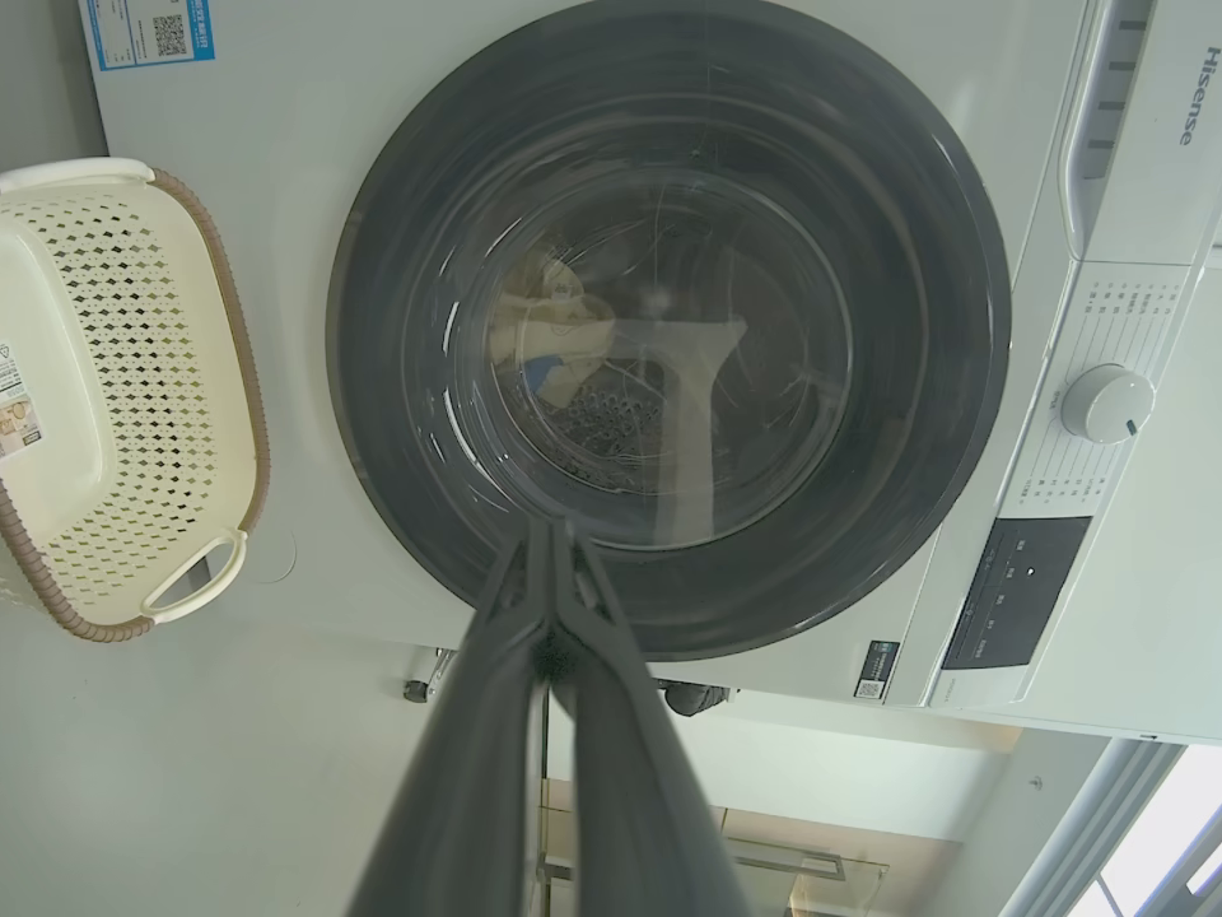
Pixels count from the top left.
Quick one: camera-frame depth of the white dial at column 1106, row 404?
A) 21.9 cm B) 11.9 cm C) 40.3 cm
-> C
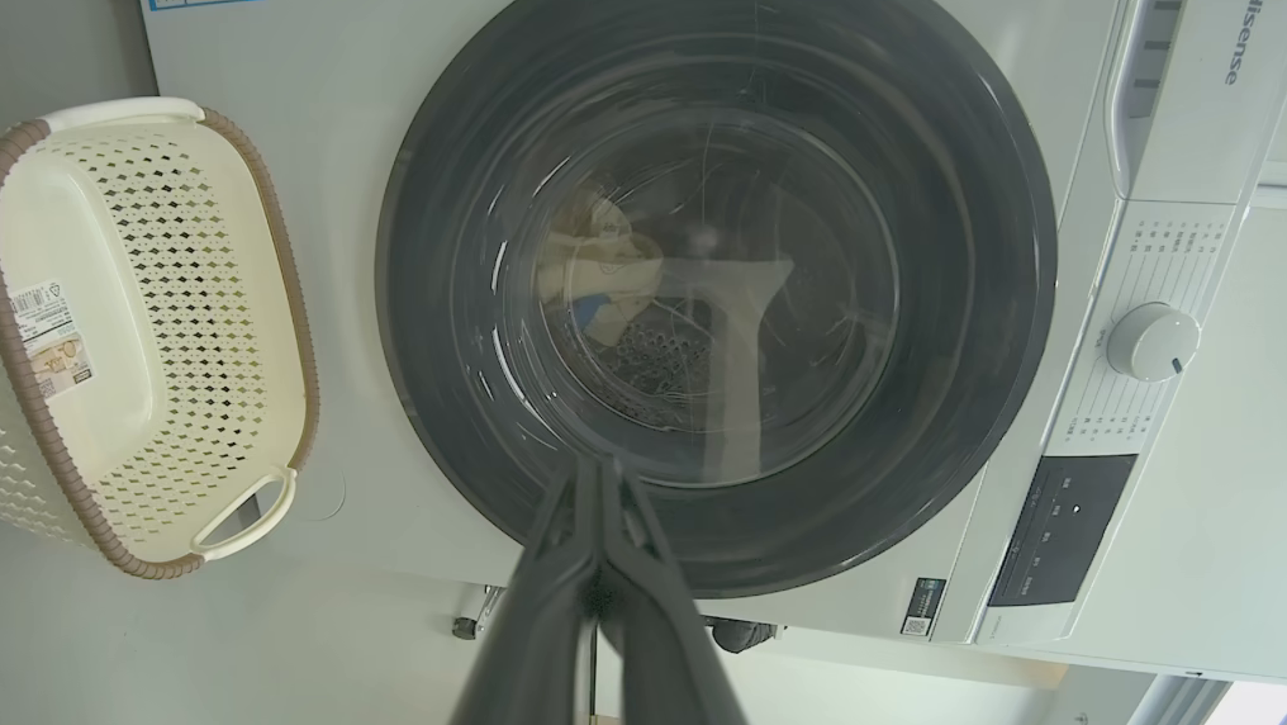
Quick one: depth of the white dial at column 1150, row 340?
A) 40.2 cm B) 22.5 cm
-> A
